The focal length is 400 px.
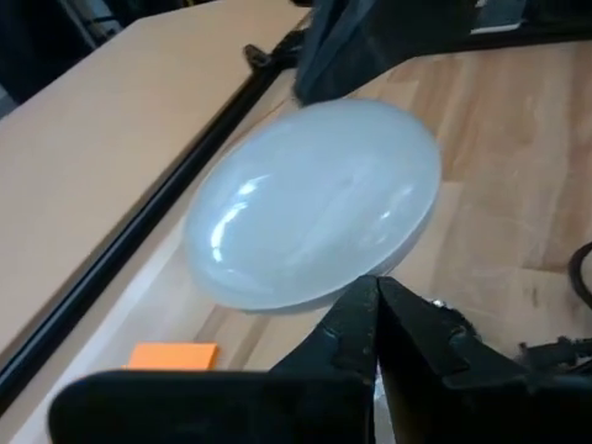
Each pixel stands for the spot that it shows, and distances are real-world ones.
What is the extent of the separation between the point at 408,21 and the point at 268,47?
1.872 ft

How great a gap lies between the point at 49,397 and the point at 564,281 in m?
0.391

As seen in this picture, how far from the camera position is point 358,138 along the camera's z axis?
0.456 feet

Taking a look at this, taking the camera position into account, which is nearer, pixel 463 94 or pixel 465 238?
pixel 465 238

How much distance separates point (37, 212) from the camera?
0.575 m

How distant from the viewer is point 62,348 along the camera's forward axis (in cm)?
36.6

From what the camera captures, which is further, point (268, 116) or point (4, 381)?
point (268, 116)

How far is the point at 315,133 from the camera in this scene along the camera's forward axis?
0.148m

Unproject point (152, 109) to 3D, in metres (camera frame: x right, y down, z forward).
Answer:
(-0.236, -0.187, 0.681)

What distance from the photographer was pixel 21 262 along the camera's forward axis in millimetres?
498

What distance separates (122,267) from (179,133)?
0.237 m

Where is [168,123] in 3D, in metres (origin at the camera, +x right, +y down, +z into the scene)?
(-0.190, -0.147, 0.617)

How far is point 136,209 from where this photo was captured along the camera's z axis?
1.588ft

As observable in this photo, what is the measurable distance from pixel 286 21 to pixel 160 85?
0.257 metres

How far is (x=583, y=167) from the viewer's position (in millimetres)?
285

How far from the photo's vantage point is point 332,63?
15.2 centimetres

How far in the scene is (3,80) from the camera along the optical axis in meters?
1.404

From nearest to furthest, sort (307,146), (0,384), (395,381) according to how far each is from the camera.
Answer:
(395,381) < (307,146) < (0,384)

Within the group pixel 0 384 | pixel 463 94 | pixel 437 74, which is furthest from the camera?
pixel 437 74

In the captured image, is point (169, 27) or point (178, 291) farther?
point (169, 27)

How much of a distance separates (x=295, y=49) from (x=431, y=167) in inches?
20.14

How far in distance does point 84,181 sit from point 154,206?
0.670 feet

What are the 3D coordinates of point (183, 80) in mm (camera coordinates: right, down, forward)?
(-196, -248, 719)
